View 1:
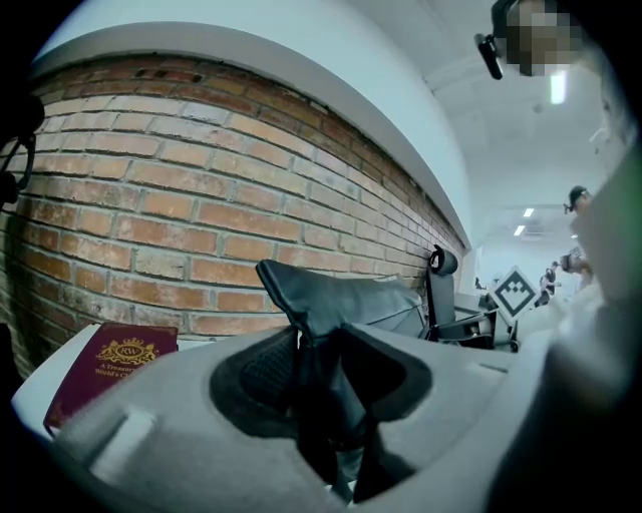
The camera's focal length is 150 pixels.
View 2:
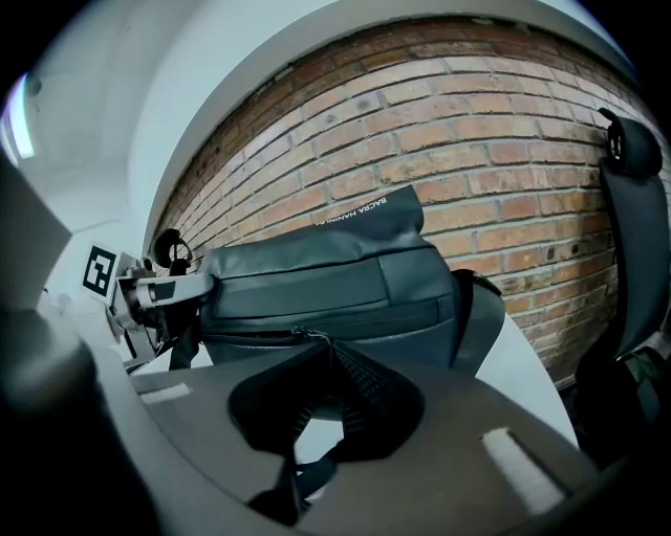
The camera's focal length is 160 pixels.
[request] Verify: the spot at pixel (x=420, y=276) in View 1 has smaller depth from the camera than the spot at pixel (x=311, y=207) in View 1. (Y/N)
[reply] N
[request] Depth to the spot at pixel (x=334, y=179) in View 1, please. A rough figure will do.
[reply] Looks like 43 cm.
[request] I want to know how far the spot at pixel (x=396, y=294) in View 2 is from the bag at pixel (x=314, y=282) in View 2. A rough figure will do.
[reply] It comes to 7 cm.
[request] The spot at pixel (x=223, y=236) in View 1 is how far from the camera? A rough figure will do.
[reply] About 28 cm.
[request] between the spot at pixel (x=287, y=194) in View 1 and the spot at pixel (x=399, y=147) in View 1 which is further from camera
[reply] I think the spot at pixel (x=399, y=147) in View 1.
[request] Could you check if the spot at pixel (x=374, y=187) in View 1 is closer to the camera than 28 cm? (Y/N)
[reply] N
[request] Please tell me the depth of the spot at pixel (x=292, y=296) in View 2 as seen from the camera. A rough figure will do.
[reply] Estimated at 14 cm.
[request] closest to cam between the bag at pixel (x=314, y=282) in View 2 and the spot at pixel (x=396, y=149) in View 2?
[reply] the bag at pixel (x=314, y=282) in View 2
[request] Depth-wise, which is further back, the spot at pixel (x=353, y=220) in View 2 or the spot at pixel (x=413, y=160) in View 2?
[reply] The spot at pixel (x=413, y=160) in View 2, by depth.
